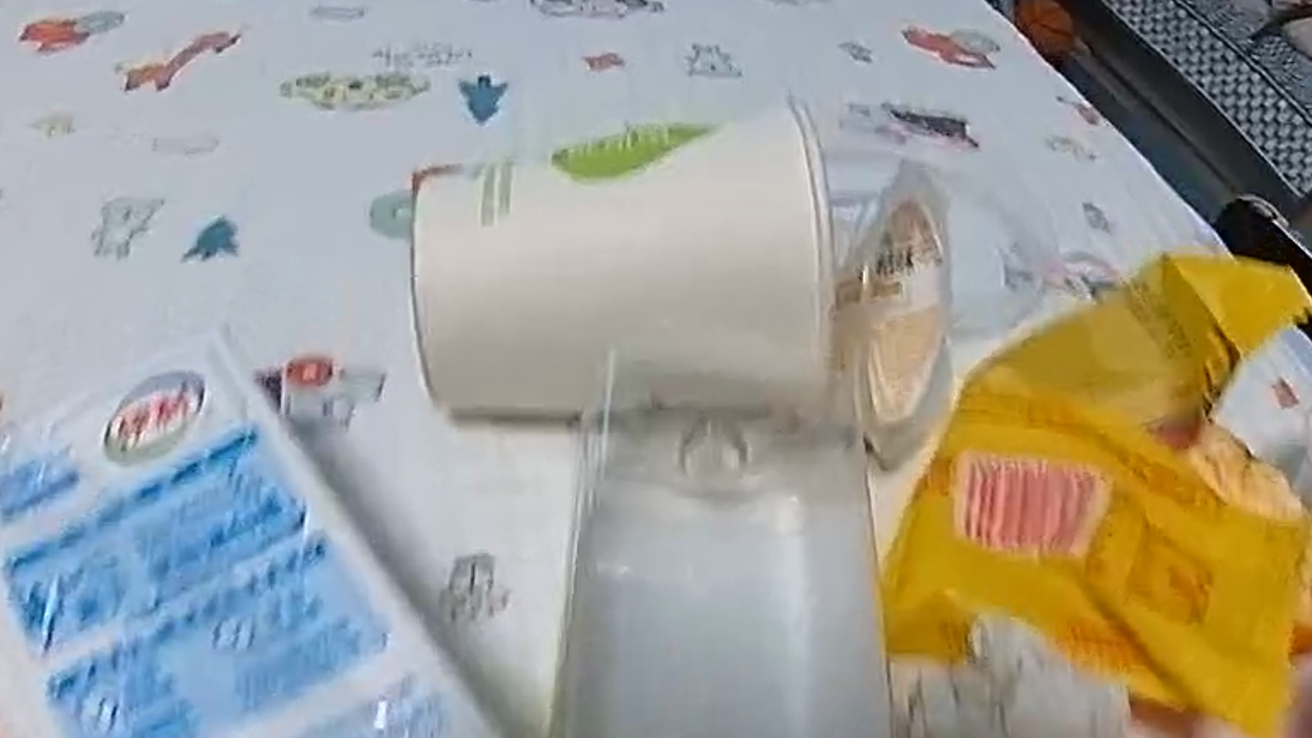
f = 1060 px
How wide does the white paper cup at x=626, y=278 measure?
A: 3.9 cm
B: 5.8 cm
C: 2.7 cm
B

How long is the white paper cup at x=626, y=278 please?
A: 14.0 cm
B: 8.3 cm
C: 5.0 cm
B

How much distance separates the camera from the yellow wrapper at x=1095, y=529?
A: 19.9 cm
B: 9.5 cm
A

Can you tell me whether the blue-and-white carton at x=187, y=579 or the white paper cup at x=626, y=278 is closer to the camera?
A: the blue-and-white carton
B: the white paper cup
A

